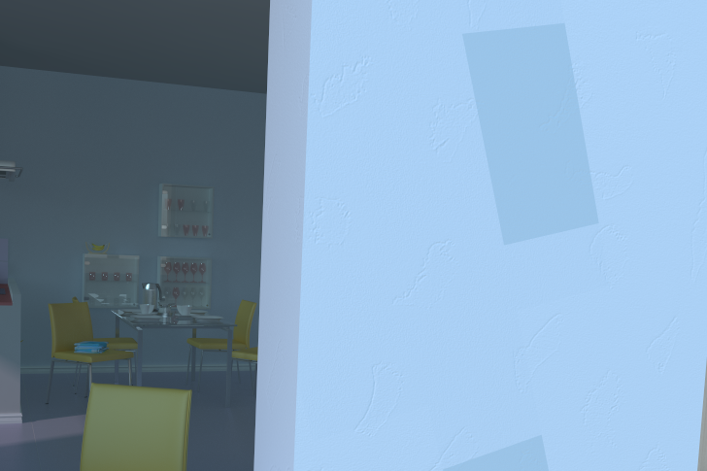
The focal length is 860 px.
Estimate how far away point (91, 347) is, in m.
5.96
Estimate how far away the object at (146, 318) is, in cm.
621.5
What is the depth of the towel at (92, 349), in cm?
597.8
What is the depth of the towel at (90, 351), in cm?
597.6
